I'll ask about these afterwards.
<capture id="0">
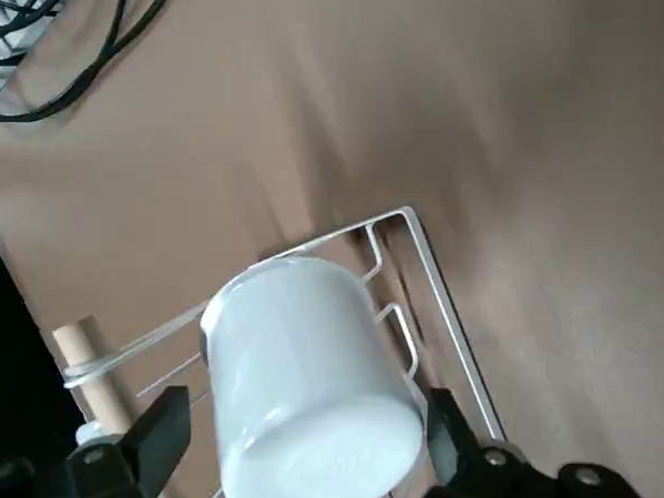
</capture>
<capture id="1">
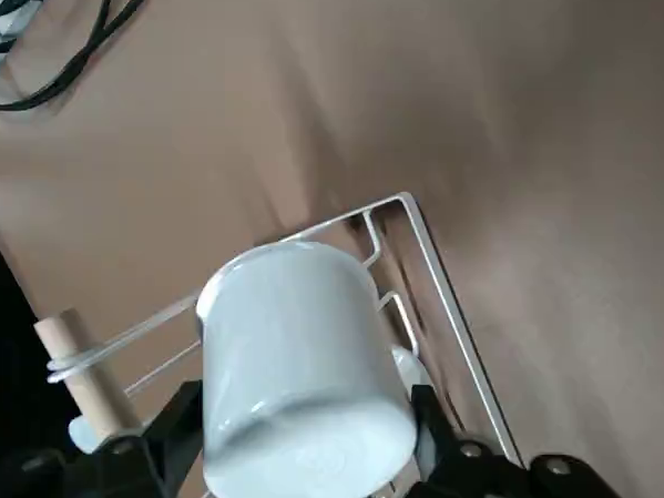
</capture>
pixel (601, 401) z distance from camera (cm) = 23.3
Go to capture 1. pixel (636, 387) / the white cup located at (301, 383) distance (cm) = 20.3
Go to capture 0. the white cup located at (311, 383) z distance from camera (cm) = 11.6
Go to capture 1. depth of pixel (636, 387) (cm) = 22.2
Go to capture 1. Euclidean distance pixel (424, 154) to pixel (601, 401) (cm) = 16.7
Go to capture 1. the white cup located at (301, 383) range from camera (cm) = 11.4
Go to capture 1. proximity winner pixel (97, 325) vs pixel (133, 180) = pixel (133, 180)
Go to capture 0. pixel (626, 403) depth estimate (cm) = 23.0
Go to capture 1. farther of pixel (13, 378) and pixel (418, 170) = pixel (13, 378)
